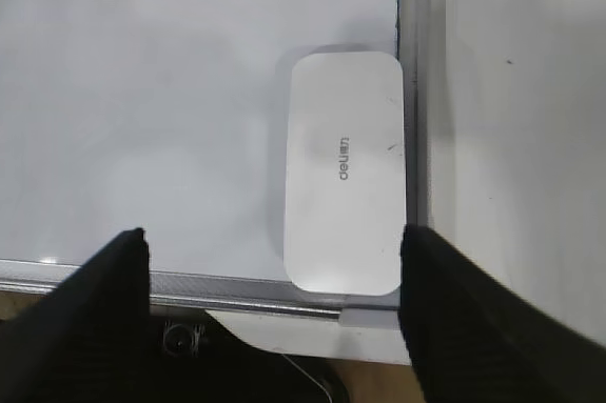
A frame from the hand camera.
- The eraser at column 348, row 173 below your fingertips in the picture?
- No.
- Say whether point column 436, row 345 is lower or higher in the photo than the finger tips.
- Point column 436, row 345 is lower in the photo.
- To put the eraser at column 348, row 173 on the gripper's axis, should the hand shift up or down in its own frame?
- Move down.
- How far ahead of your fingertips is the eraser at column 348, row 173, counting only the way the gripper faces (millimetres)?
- 133 millimetres more.
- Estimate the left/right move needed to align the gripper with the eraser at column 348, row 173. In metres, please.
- 0.041 metres to the right, roughly.
